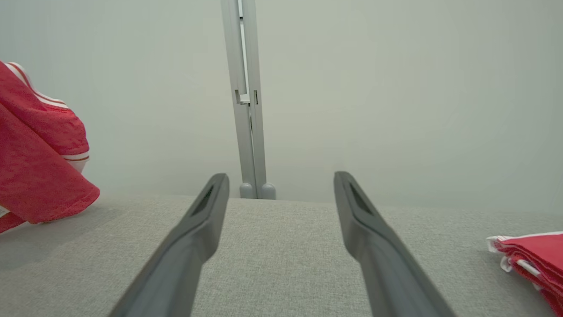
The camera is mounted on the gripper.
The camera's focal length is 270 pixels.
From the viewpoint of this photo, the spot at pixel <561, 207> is 65.3 cm away.
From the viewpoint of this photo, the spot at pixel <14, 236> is 35.4 cm away.
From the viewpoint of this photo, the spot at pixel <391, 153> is 66.8 cm away.
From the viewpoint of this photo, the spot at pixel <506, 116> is 59.9 cm away.
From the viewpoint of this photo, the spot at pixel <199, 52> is 65.1 cm away.
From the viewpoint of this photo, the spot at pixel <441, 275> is 27.4 cm away.
